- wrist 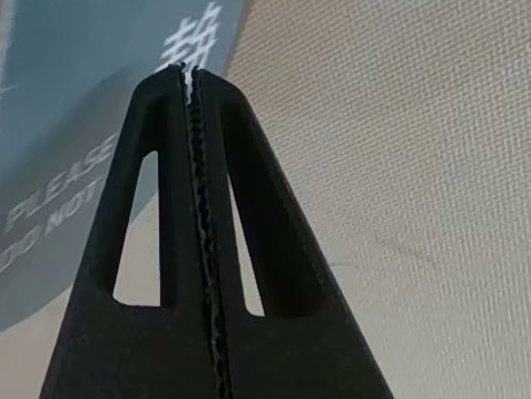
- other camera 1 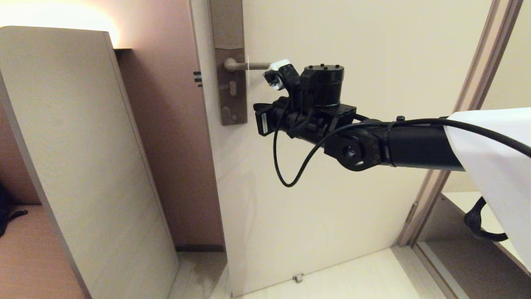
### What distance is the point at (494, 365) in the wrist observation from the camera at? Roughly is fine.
about 259 mm

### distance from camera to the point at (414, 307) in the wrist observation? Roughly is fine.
about 252 mm

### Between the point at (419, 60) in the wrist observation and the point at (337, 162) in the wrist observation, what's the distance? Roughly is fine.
about 41 mm

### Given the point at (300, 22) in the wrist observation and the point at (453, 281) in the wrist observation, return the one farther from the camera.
the point at (453, 281) in the wrist observation

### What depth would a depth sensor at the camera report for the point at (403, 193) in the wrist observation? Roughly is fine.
about 224 mm

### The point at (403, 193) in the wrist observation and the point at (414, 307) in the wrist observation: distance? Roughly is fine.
about 47 mm

